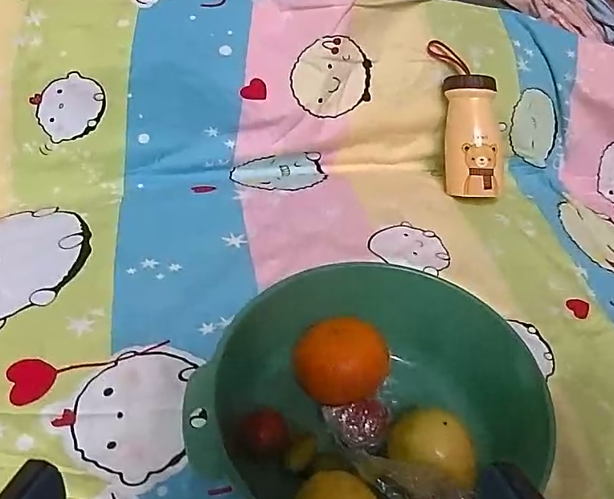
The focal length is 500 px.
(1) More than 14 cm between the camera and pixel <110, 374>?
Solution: Yes.
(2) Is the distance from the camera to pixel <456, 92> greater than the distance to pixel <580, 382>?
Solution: Yes.
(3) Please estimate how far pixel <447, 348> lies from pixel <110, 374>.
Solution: roughly 24.3 cm
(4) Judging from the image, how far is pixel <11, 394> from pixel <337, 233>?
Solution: I get 31.7 cm.
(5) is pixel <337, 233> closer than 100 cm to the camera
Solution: Yes.
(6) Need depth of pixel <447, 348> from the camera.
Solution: That's 33.7 cm.
